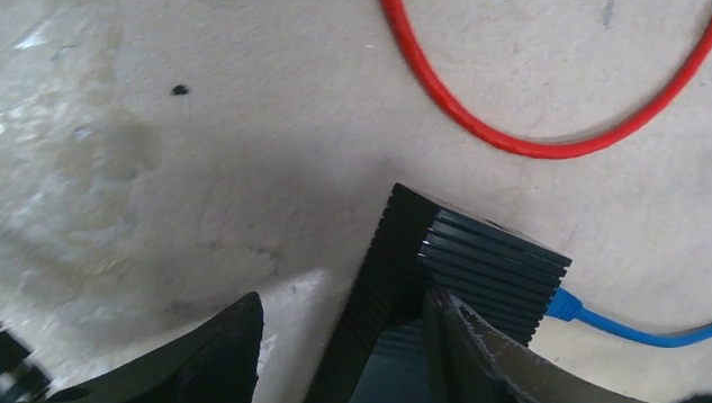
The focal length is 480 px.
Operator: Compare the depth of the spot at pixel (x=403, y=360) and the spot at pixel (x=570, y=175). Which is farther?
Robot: the spot at pixel (x=570, y=175)
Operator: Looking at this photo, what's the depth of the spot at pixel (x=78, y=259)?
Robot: about 0.133 m
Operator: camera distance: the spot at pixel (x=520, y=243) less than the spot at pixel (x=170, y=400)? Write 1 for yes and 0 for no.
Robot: 0
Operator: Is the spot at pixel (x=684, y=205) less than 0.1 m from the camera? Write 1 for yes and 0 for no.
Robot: 0
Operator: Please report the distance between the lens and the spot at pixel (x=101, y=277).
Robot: about 0.136 m
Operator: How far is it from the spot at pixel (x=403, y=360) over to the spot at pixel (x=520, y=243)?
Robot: about 0.054 m
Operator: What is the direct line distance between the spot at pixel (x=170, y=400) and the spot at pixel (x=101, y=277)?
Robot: about 0.073 m
